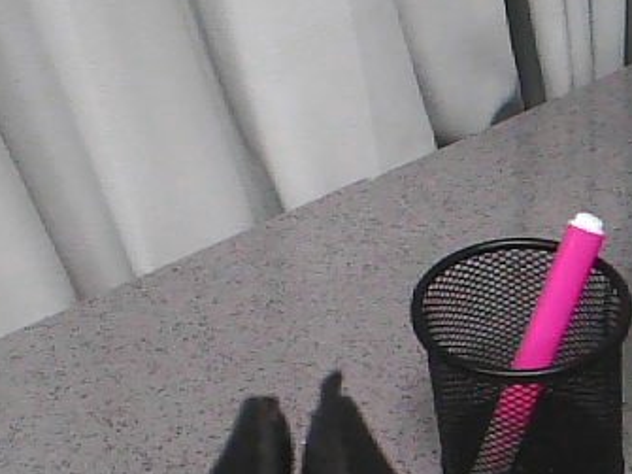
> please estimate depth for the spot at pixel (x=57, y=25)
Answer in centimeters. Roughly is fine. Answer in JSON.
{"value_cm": 51}
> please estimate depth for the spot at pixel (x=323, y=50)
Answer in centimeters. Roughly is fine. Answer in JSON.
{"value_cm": 60}
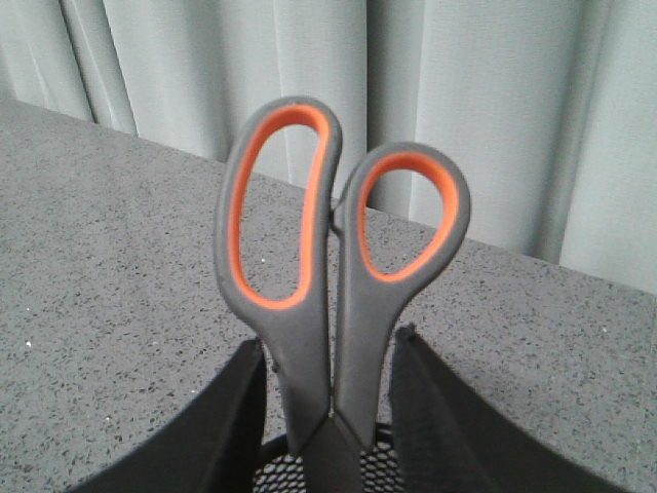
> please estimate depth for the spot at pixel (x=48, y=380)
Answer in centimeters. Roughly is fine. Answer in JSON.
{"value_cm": 27}
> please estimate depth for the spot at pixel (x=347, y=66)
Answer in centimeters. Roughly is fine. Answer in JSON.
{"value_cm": 37}
